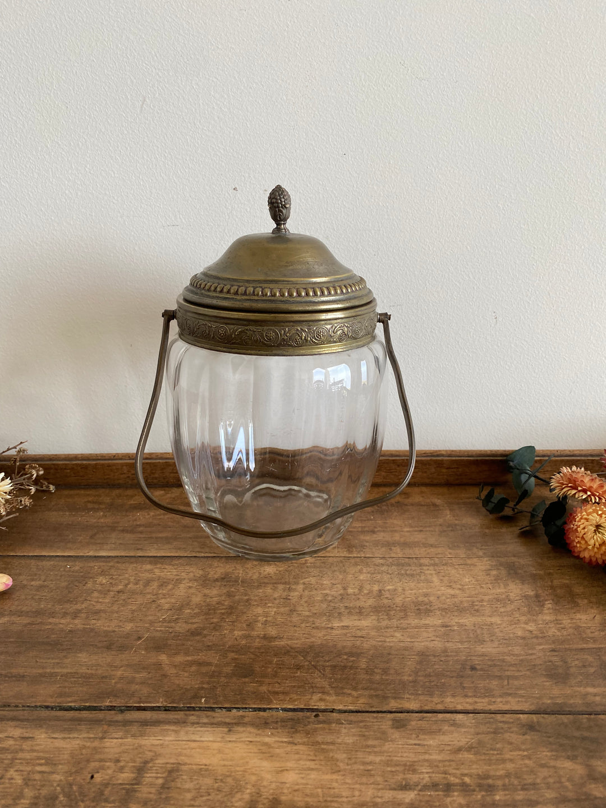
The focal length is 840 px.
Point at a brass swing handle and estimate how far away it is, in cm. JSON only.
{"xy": [271, 534], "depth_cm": 47.1}
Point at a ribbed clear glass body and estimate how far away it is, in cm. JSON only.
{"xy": [275, 440], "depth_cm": 54.6}
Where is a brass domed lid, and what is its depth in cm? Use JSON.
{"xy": [277, 295], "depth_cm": 45.2}
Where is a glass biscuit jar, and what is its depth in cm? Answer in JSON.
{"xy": [275, 396], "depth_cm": 53.2}
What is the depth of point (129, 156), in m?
0.546
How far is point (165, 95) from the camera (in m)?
0.535
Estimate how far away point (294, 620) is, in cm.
45.6
